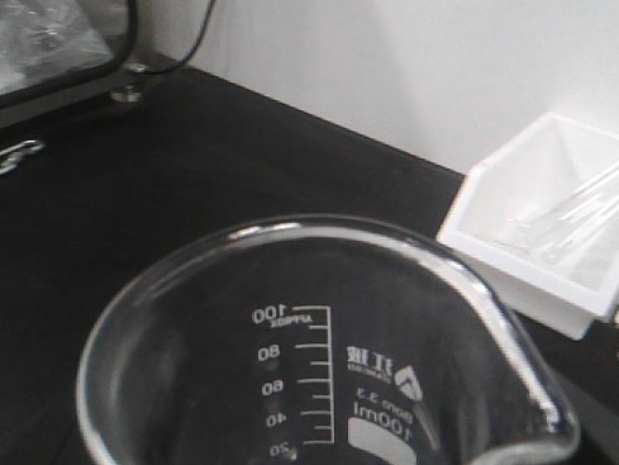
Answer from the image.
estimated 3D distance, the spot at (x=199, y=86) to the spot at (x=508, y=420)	1.017 meters
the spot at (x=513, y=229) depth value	0.694 meters
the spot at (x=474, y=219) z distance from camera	0.615 meters
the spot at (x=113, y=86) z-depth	0.893 meters
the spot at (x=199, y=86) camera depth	1.047 meters
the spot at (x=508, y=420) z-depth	0.091 meters
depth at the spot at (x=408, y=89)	0.816 meters
